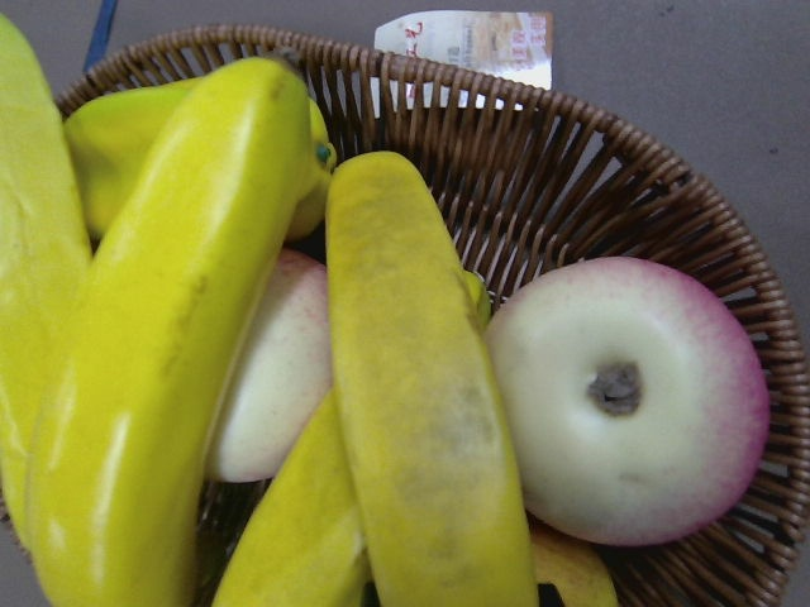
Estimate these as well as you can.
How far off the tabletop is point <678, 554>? 2.4 centimetres
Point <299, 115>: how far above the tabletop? 7.9 centimetres
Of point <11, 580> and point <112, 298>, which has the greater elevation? point <112, 298>
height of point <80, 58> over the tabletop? 0.0 centimetres
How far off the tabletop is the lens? 23.1 centimetres
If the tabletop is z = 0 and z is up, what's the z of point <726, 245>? 4.1 centimetres
